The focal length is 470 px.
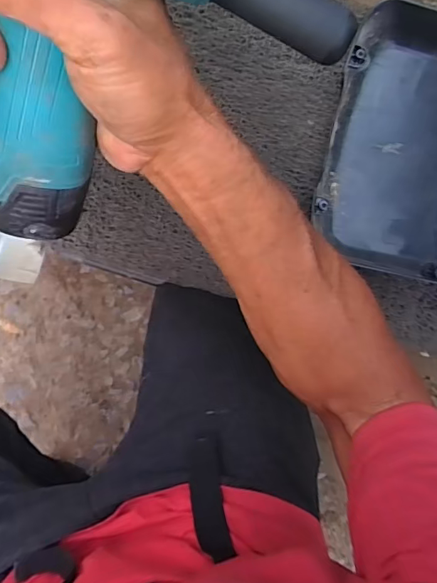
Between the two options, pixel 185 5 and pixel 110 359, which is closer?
pixel 185 5

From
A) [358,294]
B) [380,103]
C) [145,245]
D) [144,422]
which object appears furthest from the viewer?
[144,422]

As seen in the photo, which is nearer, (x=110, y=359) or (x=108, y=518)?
(x=108, y=518)

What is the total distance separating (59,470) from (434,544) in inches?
23.73

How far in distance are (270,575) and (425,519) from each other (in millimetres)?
141

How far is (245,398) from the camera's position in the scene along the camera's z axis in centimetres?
54.0

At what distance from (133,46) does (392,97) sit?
28.8 centimetres

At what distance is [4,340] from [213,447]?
514 millimetres

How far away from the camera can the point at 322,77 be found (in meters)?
0.409

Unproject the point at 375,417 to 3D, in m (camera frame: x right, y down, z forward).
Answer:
(0.105, 0.082, 0.316)

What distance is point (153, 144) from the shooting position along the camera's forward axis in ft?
0.743

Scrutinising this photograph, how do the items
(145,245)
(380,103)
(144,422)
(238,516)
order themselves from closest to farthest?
1. (380,103)
2. (145,245)
3. (238,516)
4. (144,422)

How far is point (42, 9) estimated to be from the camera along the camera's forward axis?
17.4 centimetres

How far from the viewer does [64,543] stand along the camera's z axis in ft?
1.709

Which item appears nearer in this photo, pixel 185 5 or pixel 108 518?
pixel 185 5

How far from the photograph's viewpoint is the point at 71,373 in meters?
0.868

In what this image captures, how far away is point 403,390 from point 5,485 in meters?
0.443

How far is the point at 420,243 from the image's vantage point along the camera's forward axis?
1.362 feet

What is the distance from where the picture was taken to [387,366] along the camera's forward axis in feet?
1.039

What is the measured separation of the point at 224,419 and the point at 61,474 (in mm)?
323

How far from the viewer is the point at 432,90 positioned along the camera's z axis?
0.391 m

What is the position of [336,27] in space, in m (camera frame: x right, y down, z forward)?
(0.062, -0.139, 0.228)

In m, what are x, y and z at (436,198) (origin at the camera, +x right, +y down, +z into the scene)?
(0.202, -0.086, 0.410)
